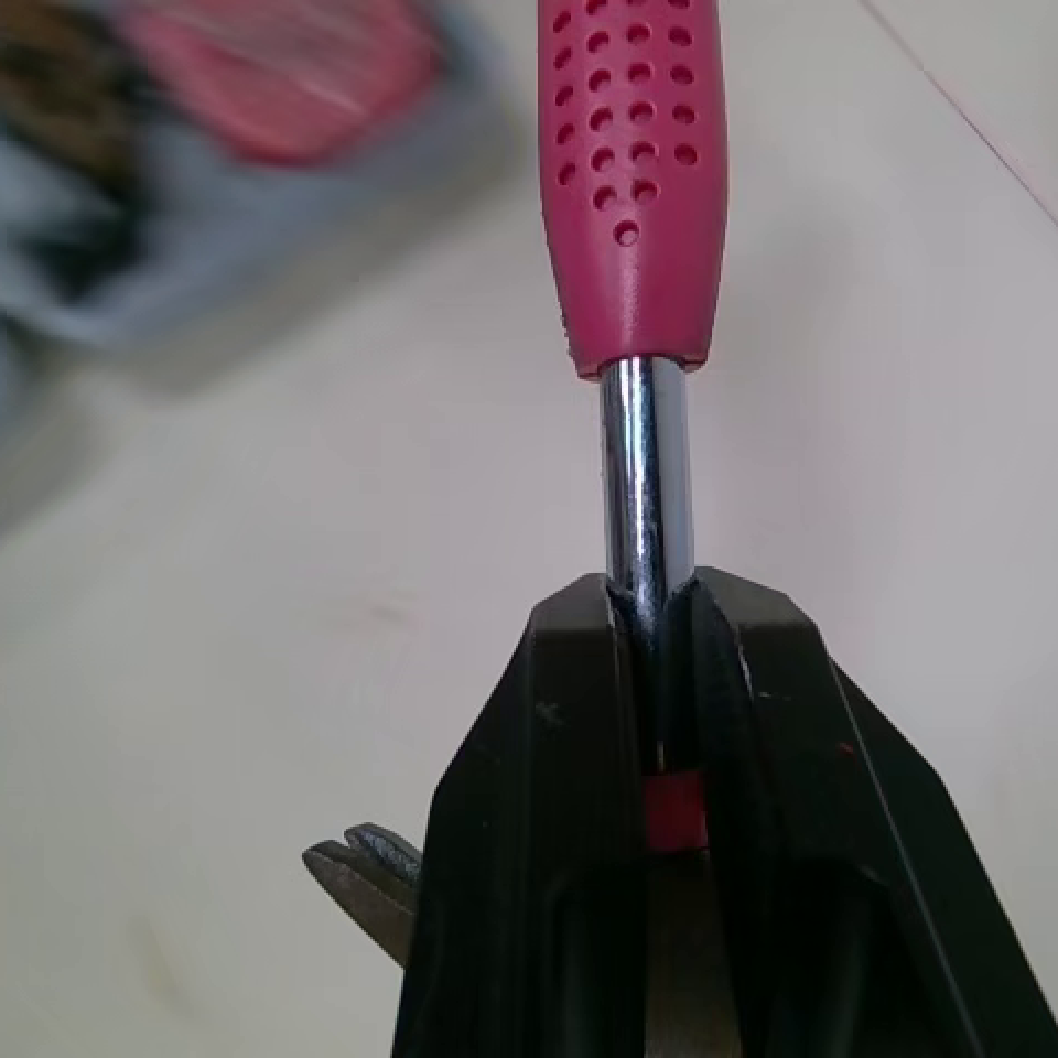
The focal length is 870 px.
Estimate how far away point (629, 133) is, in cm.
10.0
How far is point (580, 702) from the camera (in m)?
0.070
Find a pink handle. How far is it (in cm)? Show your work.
Position in the image: (631, 67)
Endpoints: (543, 188), (726, 185)
Size in pixels = √((726 - 543)² + (188 - 185)²) = 183 px
Actual size ≈ 2.2 cm
Distance from the camera = focal length × actual size / size in pixels = 870 × 2.2 / 183 = 10.5 cm
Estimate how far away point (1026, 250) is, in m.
0.254
